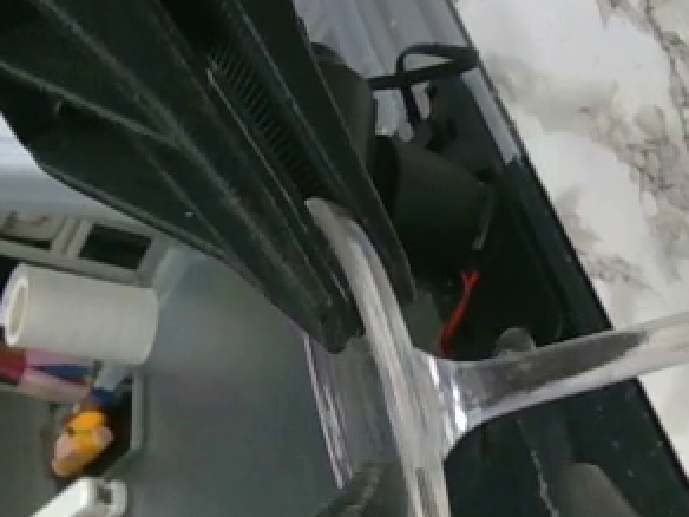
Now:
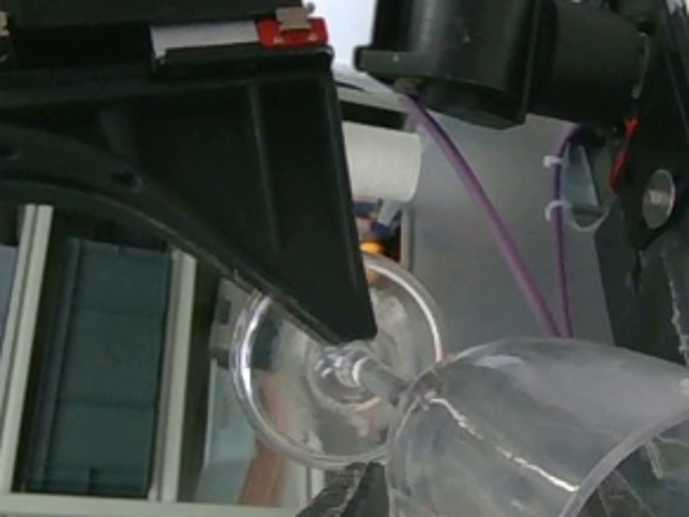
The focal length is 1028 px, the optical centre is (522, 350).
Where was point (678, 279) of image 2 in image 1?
[542, 448]
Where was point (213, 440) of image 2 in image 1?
out of view
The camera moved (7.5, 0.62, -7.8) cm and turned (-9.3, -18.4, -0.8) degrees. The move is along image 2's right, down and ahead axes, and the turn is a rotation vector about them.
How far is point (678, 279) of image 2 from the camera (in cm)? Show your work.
Match in image 1: (542, 448)
Lens distortion: small
Without the rotation = (542, 448) rotated by (9.3, 18.4, 0.8) degrees = (886, 283)
Parallax in x = 886 − 678 = 208 px
Pixels from centre = 886 − 522 = 364 px
Depth = (focal length × move right − pixels from centre × move ahead) ÷ parallax = (1028 × 7.5 − 364 × (-7.8)) ÷ 208 = (7710 − (-2839.2)) ÷ 208 = 10549.2 ÷ 208 = 50.7 cm
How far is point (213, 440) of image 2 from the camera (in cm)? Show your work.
Match in image 1: out of view, so can't triangulate
Estimated depth ≈ 218.0 cm
